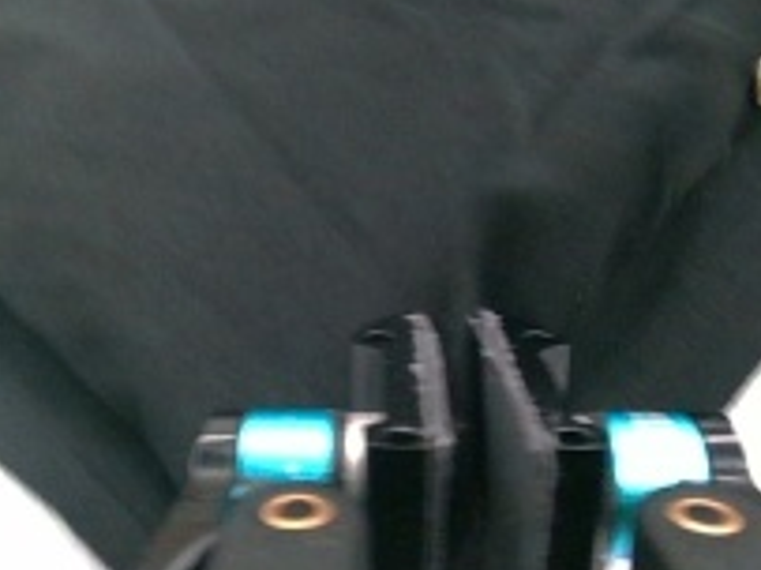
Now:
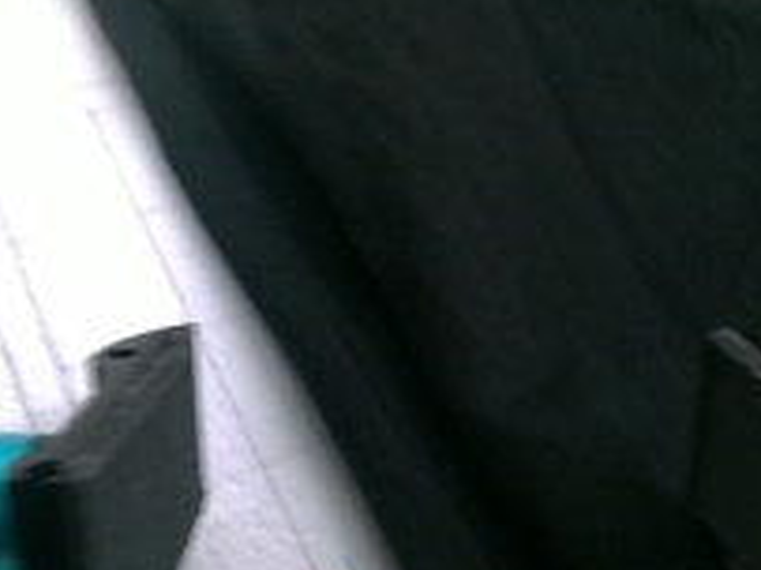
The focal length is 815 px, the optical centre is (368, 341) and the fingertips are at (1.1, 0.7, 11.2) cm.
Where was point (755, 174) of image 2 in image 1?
[481, 131]
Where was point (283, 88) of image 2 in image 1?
out of view
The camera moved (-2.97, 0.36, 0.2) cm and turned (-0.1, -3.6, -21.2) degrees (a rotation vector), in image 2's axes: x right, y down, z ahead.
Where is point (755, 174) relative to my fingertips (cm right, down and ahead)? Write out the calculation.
Match in image 1: (481, 131)
Lens distortion: small
Corrected for the turn = (481, 131) rotated by (0.1, 3.6, 21.2) degrees = (603, 192)
Shift in x = 603 - 755 = -152 px
Pixels from centre = 603 - 368 = 235 px
Depth = (focal length * move right - pixels from centre * move ahead) / shift = (815 * (-2.97) - 235 * 0.2) / (-152) = (-2420.55 - 47) / (-152) = -2467.55 / (-152) = 16.2 cm
Right of the camera = (x - centre x) * depth / focal length = (755 - 368) * 16.2 / 815 = 7.7 cm
Down from the camera = (y - centre y) * depth / focal length = (174 - 341) * 16.2 / 815 = -3.3 cm
From the fingertips = (right, down, depth) - fingertips = (7.7, -3.3, 16.2) - (1.1, 0.7, 11.2) = (6.6, -4.0, 5.0) cm
Between the fingers? no
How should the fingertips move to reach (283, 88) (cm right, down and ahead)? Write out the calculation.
Match in image 1: out of view, so can't triangulate
Estimated depth: about 12.8 cm
Right of the camera = (x - centre x) * depth / focal length = (283 - 368) * 12.8 / 815 = -1.3 cm
Down from the camera = (y - centre y) * depth / focal length = (88 - 341) * 12.8 / 815 = -4.0 cm
From the fingertips = (right, down, depth) - fingertips = (-1.3, -4.0, 12.8) - (1.1, 0.7, 11.2) = (-2.4, -4.7, 1.6) cm
Between the fingers? no
